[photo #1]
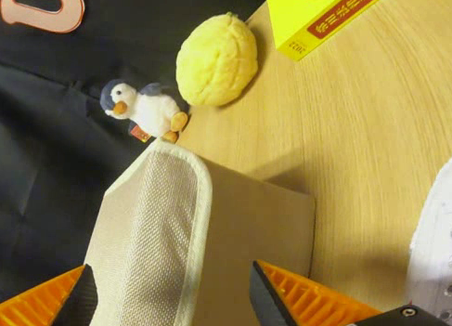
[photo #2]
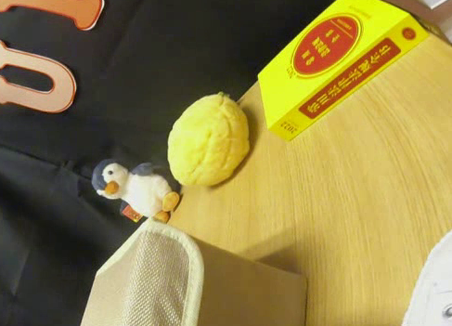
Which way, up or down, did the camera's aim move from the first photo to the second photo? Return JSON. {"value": "up"}
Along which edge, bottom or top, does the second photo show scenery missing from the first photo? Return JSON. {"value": "top"}
